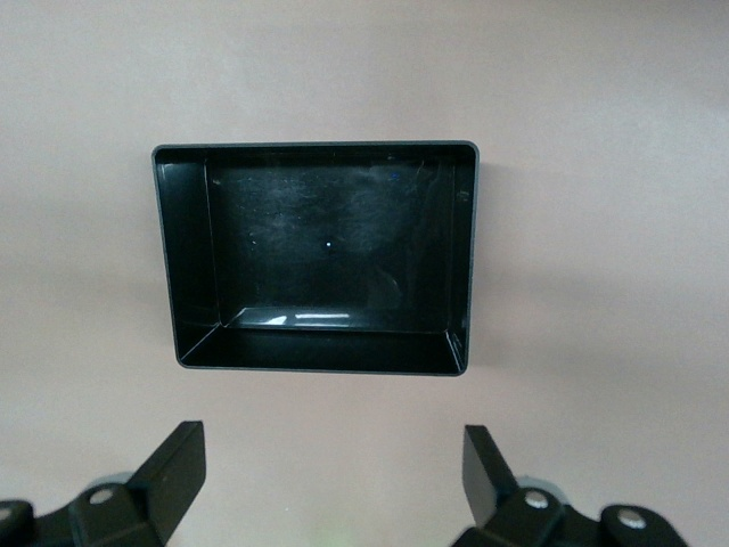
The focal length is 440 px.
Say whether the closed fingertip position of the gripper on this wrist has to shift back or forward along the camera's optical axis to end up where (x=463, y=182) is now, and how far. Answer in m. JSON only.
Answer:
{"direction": "forward", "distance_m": 0.330}

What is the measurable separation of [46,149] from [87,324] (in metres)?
0.232

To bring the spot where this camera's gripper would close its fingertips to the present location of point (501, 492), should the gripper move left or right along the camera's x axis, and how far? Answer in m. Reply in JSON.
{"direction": "right", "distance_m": 0.045}

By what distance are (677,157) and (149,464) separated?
0.583m

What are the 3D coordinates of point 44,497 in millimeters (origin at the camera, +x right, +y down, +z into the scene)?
(-498, 343, 675)

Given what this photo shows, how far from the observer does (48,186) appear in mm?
559

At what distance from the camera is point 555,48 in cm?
47.6

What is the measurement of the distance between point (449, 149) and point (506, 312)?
21.9 centimetres

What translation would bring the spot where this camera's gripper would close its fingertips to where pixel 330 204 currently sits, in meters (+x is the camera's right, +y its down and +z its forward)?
(-0.034, -0.146, 0.373)

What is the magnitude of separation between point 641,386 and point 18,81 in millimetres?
861

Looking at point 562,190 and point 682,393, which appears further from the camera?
point 682,393

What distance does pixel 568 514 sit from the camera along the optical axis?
103mm

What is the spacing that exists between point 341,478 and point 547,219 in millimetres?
447

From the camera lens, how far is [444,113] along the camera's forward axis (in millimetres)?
502

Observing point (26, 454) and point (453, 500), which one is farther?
point (26, 454)

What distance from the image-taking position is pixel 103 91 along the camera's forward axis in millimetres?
526

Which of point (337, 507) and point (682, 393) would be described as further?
point (337, 507)

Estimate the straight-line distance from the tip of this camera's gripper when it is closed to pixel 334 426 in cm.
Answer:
47.1

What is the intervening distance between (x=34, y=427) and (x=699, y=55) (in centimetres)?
98.2

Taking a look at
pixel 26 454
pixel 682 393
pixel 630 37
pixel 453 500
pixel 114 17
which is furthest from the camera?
pixel 26 454

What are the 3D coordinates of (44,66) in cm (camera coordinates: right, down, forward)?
(-38.6, -25.0, 52.4)

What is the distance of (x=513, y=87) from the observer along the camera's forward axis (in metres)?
0.489

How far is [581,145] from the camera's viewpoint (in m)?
0.498

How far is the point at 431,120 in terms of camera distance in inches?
19.86

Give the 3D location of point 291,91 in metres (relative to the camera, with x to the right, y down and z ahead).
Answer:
(-0.089, -0.213, 0.509)

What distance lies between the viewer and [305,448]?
620 mm

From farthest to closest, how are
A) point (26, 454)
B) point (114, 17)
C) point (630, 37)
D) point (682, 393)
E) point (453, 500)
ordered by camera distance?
point (26, 454) > point (453, 500) > point (682, 393) > point (114, 17) > point (630, 37)
